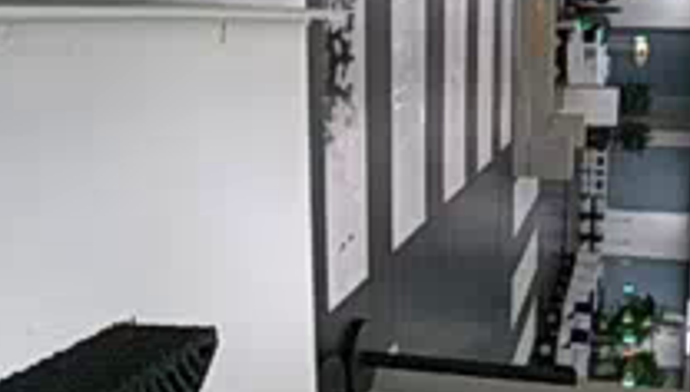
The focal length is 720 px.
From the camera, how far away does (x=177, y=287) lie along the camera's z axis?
0.520m

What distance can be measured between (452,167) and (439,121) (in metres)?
0.498

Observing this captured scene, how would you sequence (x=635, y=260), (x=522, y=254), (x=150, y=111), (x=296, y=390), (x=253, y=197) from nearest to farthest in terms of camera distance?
(x=150, y=111) < (x=253, y=197) < (x=296, y=390) < (x=522, y=254) < (x=635, y=260)

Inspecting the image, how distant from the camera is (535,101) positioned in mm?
6999

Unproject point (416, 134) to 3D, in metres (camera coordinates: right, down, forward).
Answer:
(0.367, -0.312, 3.626)

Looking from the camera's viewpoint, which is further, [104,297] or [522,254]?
[522,254]

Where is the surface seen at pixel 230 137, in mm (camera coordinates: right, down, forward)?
(-83, -45, 567)

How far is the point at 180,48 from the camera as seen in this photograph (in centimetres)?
50.0

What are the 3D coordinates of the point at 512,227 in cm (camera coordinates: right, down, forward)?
(161.6, 30.5, 681.5)

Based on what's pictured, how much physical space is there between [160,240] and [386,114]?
8.923 ft

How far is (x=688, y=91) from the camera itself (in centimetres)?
1124.7

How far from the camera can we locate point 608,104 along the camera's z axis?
10338mm

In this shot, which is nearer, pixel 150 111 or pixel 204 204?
pixel 150 111

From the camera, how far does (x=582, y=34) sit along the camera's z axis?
8878 millimetres

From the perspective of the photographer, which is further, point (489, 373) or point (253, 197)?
point (489, 373)

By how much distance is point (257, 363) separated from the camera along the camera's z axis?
0.630m

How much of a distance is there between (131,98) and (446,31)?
3.762 m

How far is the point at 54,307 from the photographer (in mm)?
421

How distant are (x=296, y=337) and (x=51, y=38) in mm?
382

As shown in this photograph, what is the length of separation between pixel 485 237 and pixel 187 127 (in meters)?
5.258

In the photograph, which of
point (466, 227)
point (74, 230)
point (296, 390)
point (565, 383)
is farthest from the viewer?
point (466, 227)

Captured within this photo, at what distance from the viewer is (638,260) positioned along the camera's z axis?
12.233m

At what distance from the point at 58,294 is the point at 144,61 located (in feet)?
0.474
